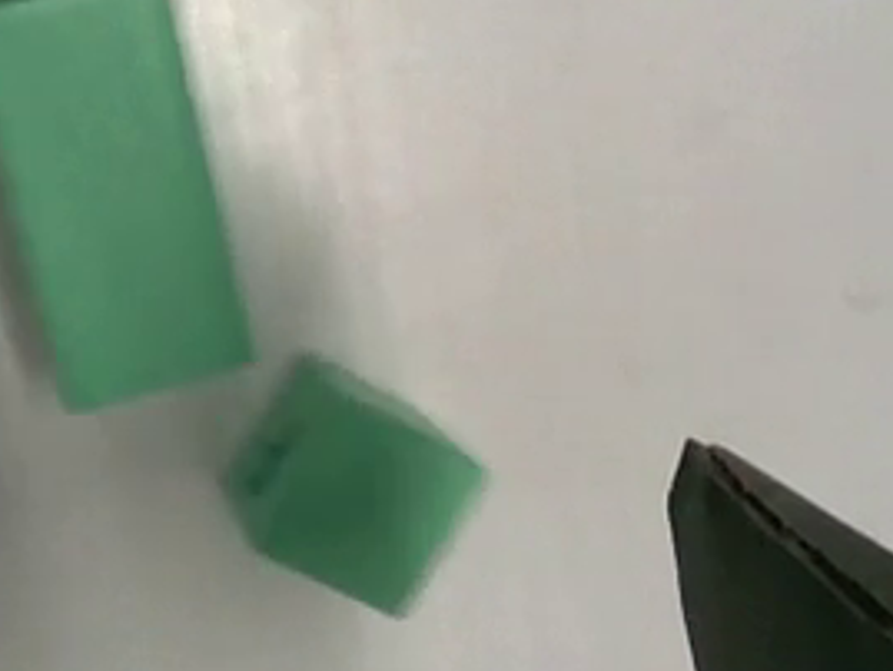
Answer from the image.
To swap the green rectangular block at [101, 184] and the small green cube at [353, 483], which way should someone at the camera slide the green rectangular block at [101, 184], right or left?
Right.

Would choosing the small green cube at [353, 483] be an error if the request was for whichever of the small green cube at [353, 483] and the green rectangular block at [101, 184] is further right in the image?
No.

